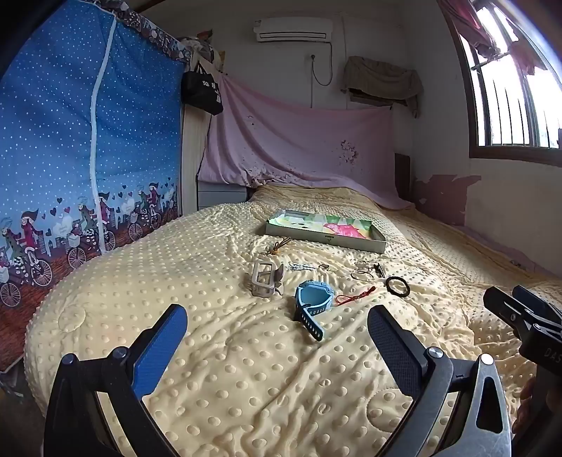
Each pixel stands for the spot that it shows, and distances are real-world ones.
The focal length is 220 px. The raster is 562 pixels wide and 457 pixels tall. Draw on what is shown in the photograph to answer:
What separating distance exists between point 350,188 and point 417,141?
1.010 m

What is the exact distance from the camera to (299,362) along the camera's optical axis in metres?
0.208

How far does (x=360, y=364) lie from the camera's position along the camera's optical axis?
0.188 meters

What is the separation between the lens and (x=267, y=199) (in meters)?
1.294

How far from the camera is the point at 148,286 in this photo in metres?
0.282

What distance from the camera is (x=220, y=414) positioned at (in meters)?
0.141

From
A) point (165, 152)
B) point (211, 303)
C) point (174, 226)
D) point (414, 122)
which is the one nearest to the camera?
point (211, 303)

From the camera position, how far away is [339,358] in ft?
0.663

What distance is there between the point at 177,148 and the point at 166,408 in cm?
141.4

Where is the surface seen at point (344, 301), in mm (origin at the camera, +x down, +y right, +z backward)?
(86, 103, -314)

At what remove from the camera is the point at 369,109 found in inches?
64.83

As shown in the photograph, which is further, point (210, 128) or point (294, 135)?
point (294, 135)

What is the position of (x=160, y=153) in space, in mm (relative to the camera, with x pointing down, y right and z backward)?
(-527, -672, -1034)

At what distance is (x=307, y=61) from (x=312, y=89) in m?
0.352

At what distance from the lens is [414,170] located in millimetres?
1707

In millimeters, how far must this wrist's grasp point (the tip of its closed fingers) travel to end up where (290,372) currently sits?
116

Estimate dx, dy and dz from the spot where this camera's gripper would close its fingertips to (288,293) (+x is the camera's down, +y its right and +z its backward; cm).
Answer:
(4.3, 1.8, -21.6)

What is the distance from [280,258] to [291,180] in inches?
50.47

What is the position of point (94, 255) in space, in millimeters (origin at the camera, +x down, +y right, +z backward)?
(40, -756, -659)

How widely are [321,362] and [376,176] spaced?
1.935 meters

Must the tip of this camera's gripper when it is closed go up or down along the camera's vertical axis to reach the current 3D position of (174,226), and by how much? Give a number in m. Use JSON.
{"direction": "up", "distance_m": 0.091}

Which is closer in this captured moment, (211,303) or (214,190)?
(211,303)

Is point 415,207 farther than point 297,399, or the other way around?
point 415,207

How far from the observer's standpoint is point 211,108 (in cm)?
133.6

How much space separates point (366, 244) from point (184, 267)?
1.485 feet

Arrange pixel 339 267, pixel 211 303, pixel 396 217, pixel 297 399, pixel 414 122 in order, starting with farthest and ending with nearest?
1. pixel 414 122
2. pixel 396 217
3. pixel 339 267
4. pixel 211 303
5. pixel 297 399

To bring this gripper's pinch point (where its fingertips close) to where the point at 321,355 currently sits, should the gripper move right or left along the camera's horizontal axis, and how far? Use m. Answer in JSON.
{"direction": "right", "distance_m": 0.047}
